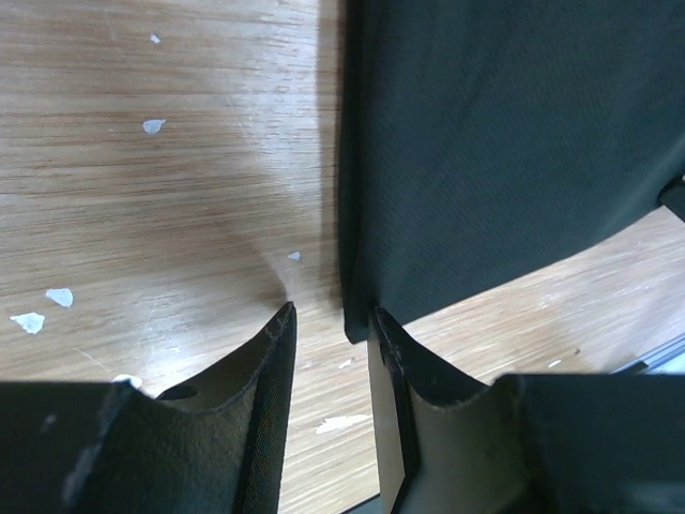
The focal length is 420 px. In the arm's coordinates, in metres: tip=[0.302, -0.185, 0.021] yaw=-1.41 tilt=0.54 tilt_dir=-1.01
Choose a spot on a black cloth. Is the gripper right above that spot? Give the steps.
Black cloth: at (512, 131)
Where the gripper would land: (320, 292)
Error right in the image ≈ 0.082 m
Error up in the image ≈ 0.047 m
Image right, in the arm's axes = (cos(yaw), sin(yaw)) = (cos(-1.41), sin(-1.41)) = (0.160, -0.987)
Image up, in the arm's axes = (-sin(yaw), cos(yaw)) = (0.987, 0.160)
Move = error right × image right + error up × image up = 0.082 × (0.160, -0.987) + 0.047 × (0.987, 0.160) = (0.060, -0.073) m
Target = tip + move = (0.302, -0.185) + (0.060, -0.073) = (0.362, -0.258) m
Distance to move = √(0.060² + (-0.073)²) = 0.094 m
Lined up (within 0.02 m)? 0.094 ≥ 0.02, so no
